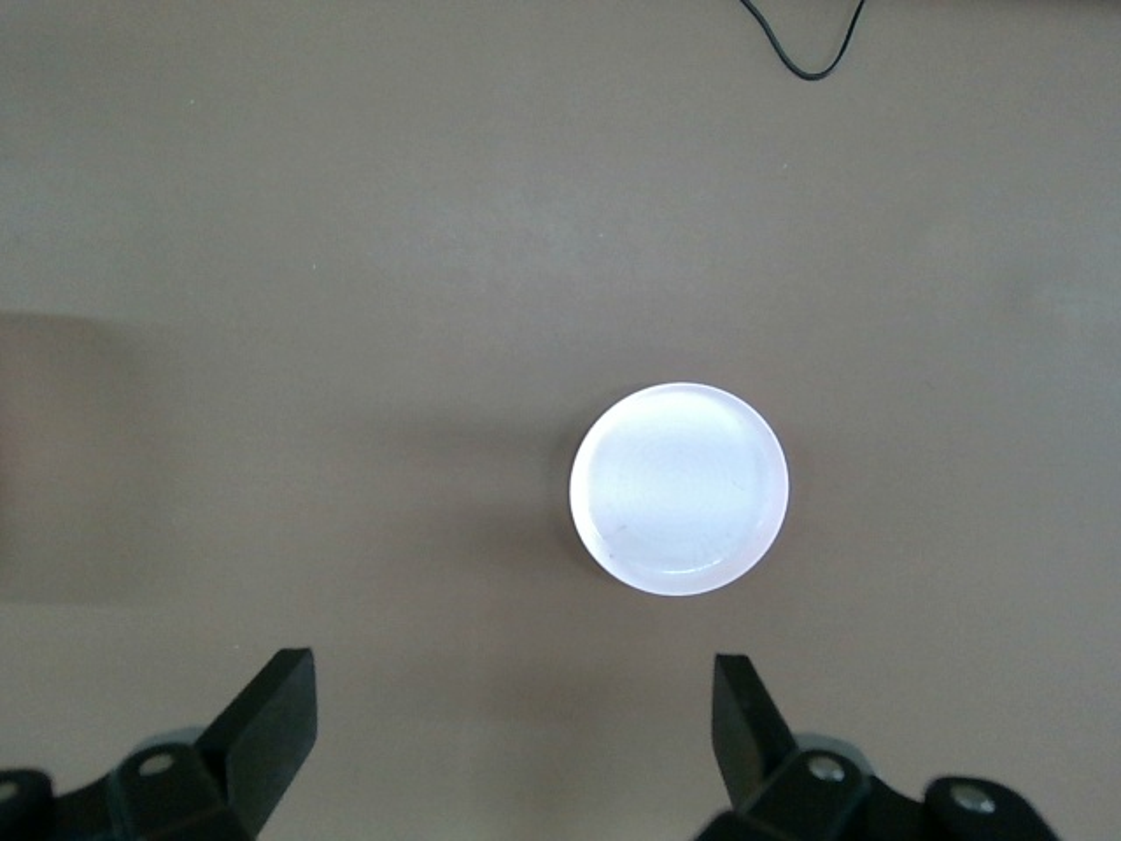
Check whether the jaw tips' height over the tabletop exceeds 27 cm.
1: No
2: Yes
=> 2
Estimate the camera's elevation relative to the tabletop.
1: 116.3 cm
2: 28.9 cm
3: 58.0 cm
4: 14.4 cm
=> 3
